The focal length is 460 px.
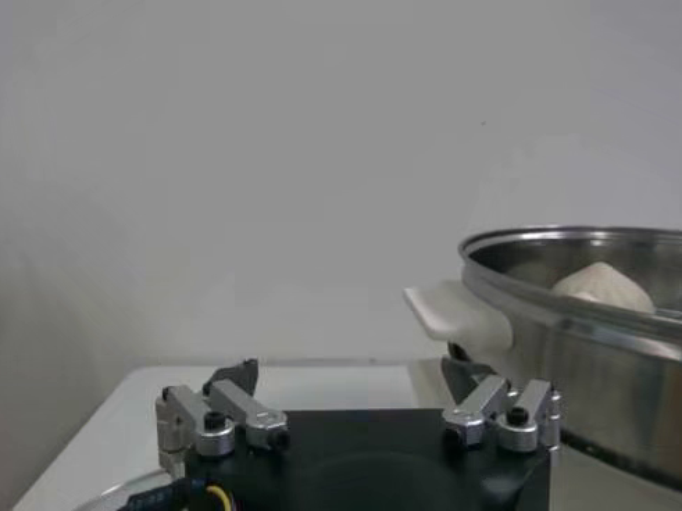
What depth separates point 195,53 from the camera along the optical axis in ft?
1.77

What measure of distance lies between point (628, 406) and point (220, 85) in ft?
1.71

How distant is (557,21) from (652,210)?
0.27 m

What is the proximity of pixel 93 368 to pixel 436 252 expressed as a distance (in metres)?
0.50

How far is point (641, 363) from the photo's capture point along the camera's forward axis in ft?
0.63

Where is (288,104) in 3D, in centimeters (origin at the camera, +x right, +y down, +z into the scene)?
(-6.5, -18.4, 55.8)

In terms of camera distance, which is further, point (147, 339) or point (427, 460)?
point (147, 339)

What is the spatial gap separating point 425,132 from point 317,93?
0.14 metres

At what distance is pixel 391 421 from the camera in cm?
17.2

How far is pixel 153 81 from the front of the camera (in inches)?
21.51

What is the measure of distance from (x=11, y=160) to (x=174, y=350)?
320mm

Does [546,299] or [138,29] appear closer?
[546,299]

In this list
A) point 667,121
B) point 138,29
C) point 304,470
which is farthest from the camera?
point 667,121

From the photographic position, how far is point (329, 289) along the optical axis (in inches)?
24.15

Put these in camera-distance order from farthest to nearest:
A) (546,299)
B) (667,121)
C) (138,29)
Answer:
(667,121)
(138,29)
(546,299)

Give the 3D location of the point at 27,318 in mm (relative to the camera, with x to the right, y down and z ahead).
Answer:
(-431, 87, 608)

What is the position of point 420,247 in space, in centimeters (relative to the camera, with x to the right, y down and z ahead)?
(10.3, -1.0, 60.3)

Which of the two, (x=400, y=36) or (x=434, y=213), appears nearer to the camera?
(x=400, y=36)

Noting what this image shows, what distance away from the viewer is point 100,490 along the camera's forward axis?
0.39m

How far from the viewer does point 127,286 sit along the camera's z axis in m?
0.60

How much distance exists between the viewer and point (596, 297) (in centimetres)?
34.6

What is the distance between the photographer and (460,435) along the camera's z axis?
0.519ft

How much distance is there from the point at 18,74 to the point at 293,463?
2.022 feet
